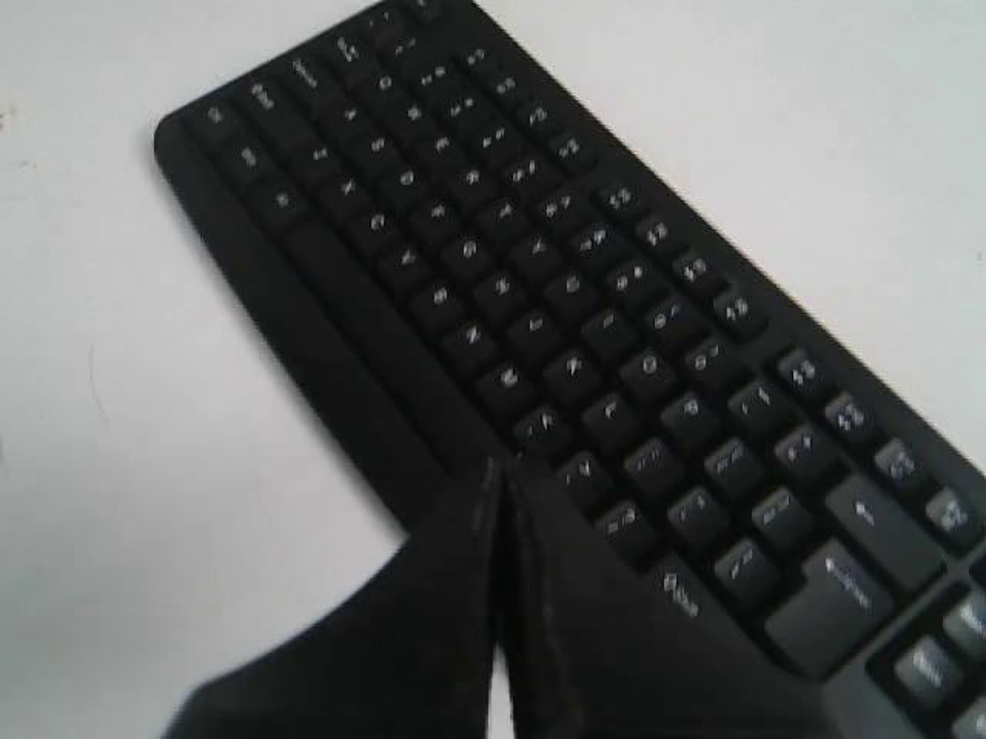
[request] What is the fingertip distance to the keyboard at x=467, y=273? Roughly is fine.
[reply] 15 cm.
